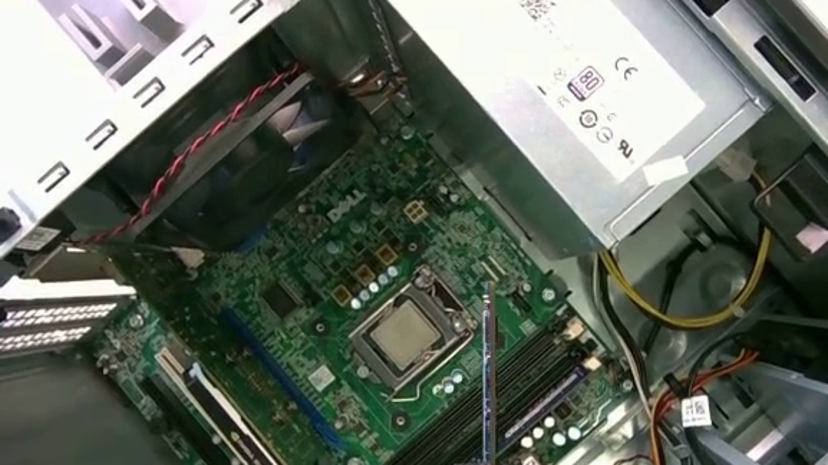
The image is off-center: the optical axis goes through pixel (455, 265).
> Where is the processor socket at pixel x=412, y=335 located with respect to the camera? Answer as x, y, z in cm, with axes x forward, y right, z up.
[34.2, -2.6, -4.2]
